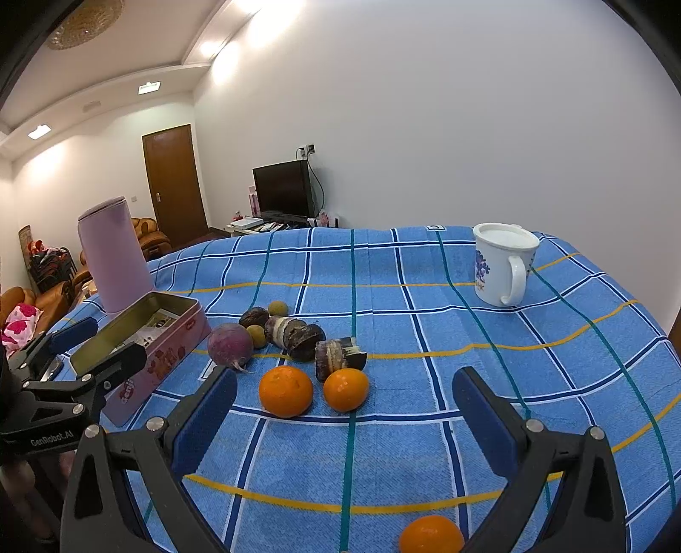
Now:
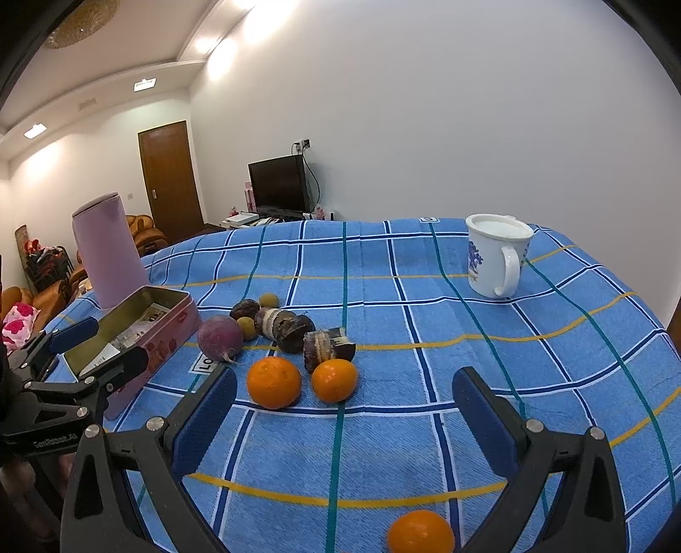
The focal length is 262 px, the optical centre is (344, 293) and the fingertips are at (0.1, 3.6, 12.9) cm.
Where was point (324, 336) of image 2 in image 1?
[336, 346]
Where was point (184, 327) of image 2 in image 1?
[193, 334]
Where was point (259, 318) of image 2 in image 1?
[269, 327]
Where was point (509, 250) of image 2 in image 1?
[515, 259]
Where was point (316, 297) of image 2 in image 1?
[324, 306]
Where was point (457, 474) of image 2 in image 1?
[466, 480]
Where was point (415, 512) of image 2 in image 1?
[426, 517]
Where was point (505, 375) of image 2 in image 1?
[512, 383]
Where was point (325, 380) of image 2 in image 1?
[337, 389]
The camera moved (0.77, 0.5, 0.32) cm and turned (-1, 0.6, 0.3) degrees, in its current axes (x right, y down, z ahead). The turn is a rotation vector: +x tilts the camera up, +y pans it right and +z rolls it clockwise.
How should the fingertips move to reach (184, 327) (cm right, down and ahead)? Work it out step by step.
Match in image 1: (193, 334)
Lens distortion: too large to triangulate
Depth by eye ≈ 29.0 cm
Right of the camera ≈ -20.6 cm
Down from the camera ≈ 4.4 cm
From the fingertips = (right, down, depth) − fingertips = (-20.6, 4.4, 29.0) − (0.1, 3.6, 12.9) = (-20.7, 0.8, 16.1) cm
Between the fingers? no
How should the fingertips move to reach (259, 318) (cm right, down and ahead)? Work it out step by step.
Match in image 1: (269, 327)
Lens distortion: small
With the camera's turn undone = (269, 327) rotated by (1, -0.6, -0.3) degrees = (266, 323)
Shift in x = 266 − 259 = 7 px, too small to triangulate
Depth by eye ≈ 27.8 cm
Right of the camera ≈ -9.4 cm
Down from the camera ≈ 2.8 cm
From the fingertips = (right, down, depth) − fingertips = (-9.4, 2.8, 27.8) − (0.1, 3.6, 12.9) = (-9.5, -0.8, 14.9) cm
Between the fingers? no
